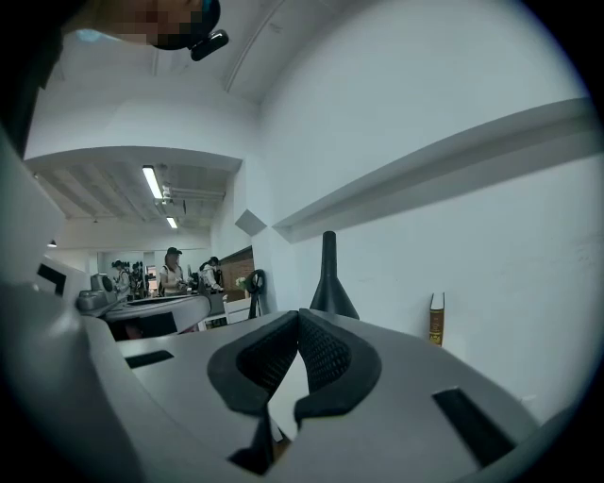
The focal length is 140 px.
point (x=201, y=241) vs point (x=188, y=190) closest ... Point (x=188, y=190).
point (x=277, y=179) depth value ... 99 cm.
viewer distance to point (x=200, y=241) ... 546 cm.
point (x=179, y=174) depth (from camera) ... 233 cm.
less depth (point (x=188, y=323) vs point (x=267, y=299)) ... Point (x=188, y=323).
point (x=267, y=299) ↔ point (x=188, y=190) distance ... 284 cm.
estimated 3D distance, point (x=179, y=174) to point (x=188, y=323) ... 365 cm.
